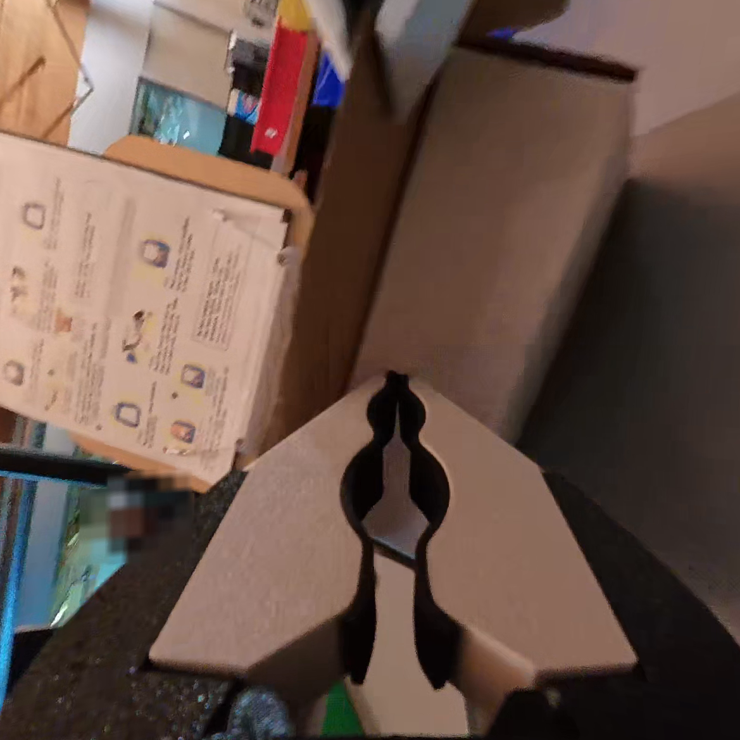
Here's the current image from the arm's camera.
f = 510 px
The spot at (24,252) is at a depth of 59.9 cm.
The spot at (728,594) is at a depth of 13.3 cm.
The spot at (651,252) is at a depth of 19.8 cm.
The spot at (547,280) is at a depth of 13.1 cm.
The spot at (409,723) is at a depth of 27.9 cm.
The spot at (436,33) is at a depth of 10.8 cm.
